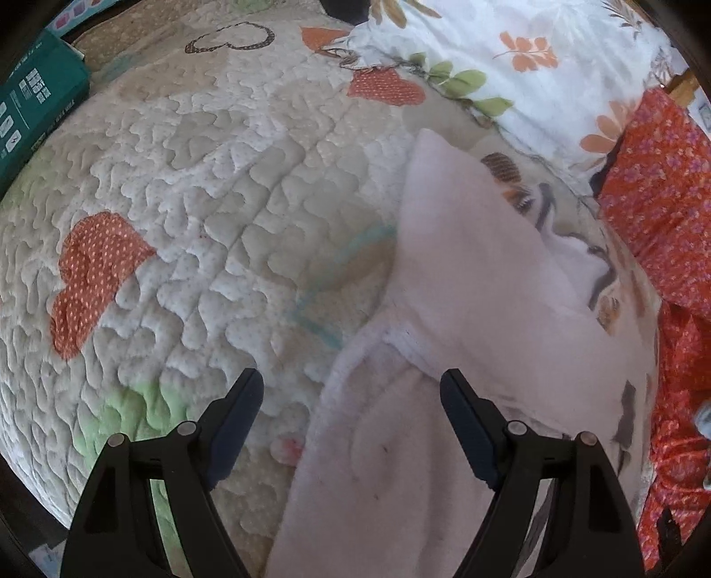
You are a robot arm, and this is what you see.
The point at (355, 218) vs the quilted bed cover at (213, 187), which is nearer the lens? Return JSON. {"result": "quilted bed cover at (213, 187)"}
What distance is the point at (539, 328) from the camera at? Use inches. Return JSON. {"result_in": 7.1}
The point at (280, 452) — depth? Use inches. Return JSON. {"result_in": 4.6}
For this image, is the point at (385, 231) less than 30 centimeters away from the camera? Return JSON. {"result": true}
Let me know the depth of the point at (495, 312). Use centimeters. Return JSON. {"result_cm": 17.3}
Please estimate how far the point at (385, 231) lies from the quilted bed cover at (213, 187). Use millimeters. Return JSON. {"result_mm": 117}
